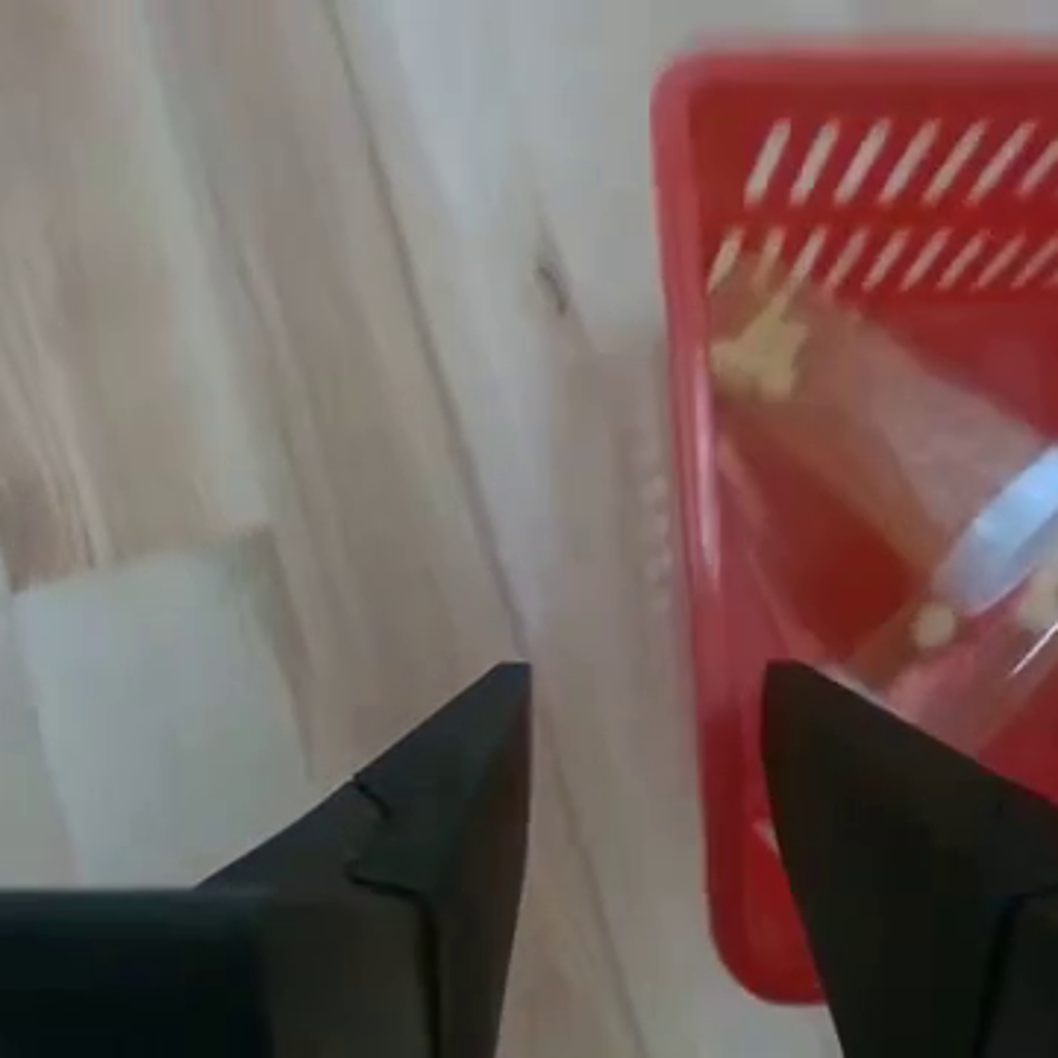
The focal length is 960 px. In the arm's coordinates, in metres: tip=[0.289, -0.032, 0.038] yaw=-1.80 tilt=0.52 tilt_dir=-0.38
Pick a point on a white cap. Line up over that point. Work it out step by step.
White cap: at (1030, 518)
Spot straight below the gripper: (586, 693)
Error right in the image ≈ 0.058 m
Error up in the image ≈ 0.025 m
Image right, in the arm's axes = (cos(yaw), sin(yaw)) = (cos(-1.80), sin(-1.80)) = (-0.227, -0.974)
Image up, in the arm's axes = (-sin(yaw), cos(yaw)) = (0.974, -0.227)
Move = error right * image right + error up * image up = 0.058 * (-0.227, -0.974) + 0.025 * (0.974, -0.227) = (0.011, -0.062) m
Goal = tip + move = (0.289, -0.032) + (0.011, -0.062) = (0.300, -0.094) m
Length of the move = sqrt(0.011^2 + (-0.062)^2) = 0.063 m
Lined up before moving (within 0.02 m)? 0.063 >= 0.02, so no
